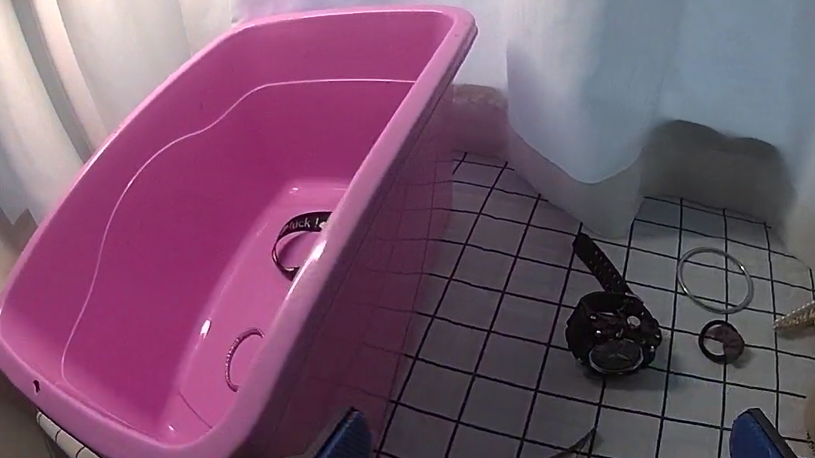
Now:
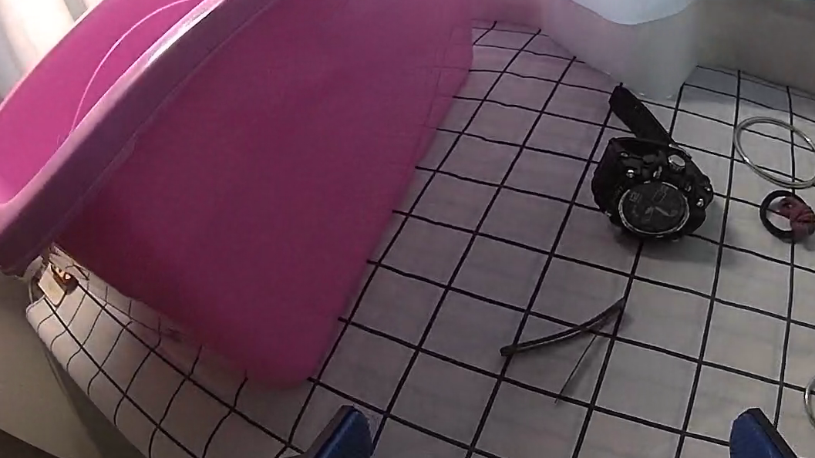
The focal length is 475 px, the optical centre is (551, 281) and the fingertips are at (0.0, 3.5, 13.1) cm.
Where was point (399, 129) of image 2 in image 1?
[400, 276]
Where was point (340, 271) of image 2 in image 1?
[366, 406]
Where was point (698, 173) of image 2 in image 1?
[649, 322]
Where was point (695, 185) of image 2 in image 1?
[648, 338]
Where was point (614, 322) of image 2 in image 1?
[589, 443]
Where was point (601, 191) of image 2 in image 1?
[574, 342]
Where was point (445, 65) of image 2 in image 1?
[431, 207]
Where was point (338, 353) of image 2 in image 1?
out of view
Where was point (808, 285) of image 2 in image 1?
[737, 398]
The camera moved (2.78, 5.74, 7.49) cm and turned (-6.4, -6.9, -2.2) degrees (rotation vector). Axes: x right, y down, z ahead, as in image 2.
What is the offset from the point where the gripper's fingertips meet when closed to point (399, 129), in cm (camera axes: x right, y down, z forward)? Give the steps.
Same point in image 1: (400, 276)
Lens distortion: too large to triangulate
Estimated depth ≈ 26.2 cm
Right of the camera ≈ -9.1 cm
Down from the camera ≈ -9.0 cm
Offset = (right, down, depth) − fingertips = (-9.1, -9.0, 26.2) − (0.0, 3.5, 13.1) = (-9.1, -12.5, 13.1) cm
Would closing now pinch that exact spot? no
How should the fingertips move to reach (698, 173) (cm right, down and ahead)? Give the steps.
Same point in image 1: (649, 322)
Lens distortion: too large to triangulate
Estimated depth ≈ 25.2 cm
Right of the camera ≈ 8.2 cm
Down from the camera ≈ -6.0 cm
Offset = (right, down, depth) − fingertips = (8.2, -6.0, 25.2) − (0.0, 3.5, 13.1) = (8.2, -9.5, 12.1) cm
Would closing now pinch that exact spot? no
